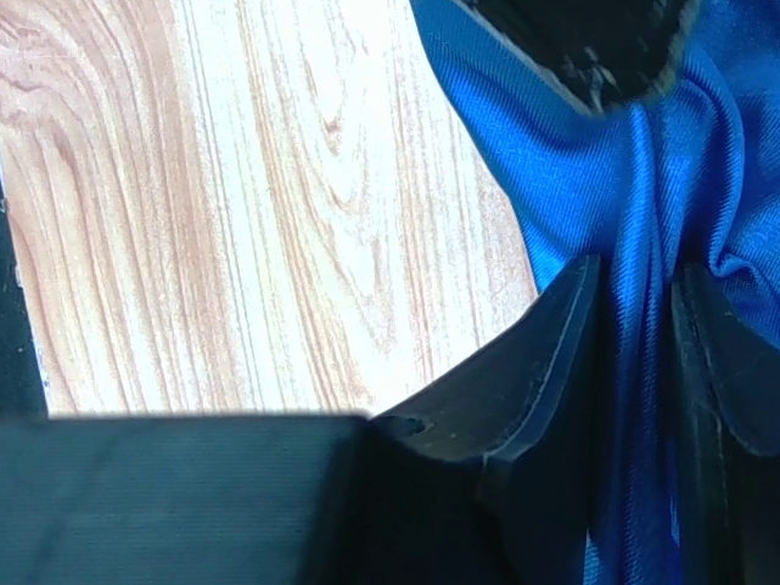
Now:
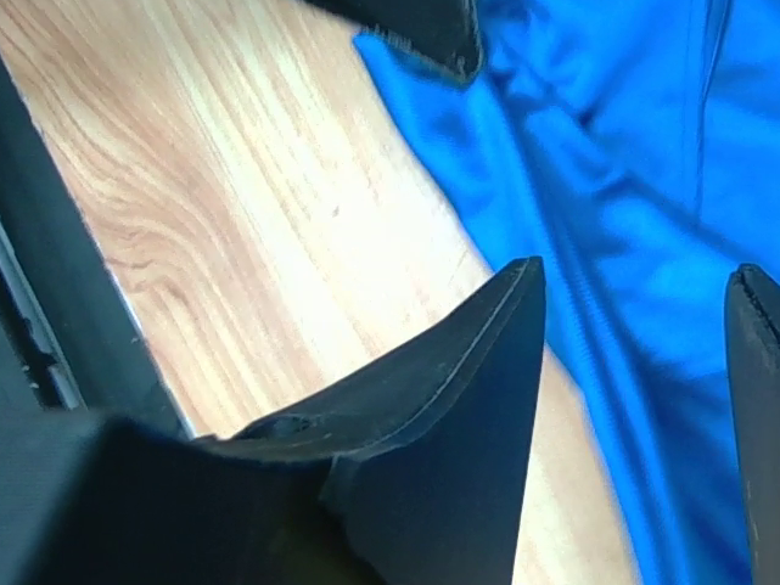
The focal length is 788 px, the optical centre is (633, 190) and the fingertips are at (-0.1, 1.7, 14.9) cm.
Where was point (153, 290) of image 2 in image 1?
[34, 133]
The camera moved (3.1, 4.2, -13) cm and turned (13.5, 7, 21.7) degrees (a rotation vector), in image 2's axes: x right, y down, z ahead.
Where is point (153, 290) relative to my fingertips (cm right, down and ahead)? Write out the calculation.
Match in image 1: (34, 133)
Lens distortion: small
With the camera's turn undone = (34, 133) rotated by (-13.5, -7, -21.7) degrees = (-105, 605)
Shift in y = 605 − 290 = 315 px
Pixels from centre = 605 − 190 = 415 px
Depth = (focal length × move down − pixels from centre × move ahead) ÷ shift = (788 × 4.2 − 415 × (-13)) ÷ 315 = (3309.6 − (-5395)) ÷ 315 = 8704.6 ÷ 315 = 27.6 cm
Right of the camera ≈ -17.0 cm
Down from the camera ≈ 3.5 cm
From the fingertips = (right, down, depth) − fingertips = (-17.0, 3.5, 27.6) − (-0.1, 1.7, 14.9) = (-16.9, 1.8, 12.7) cm
If I closed now, would that point be between the fingertips? no
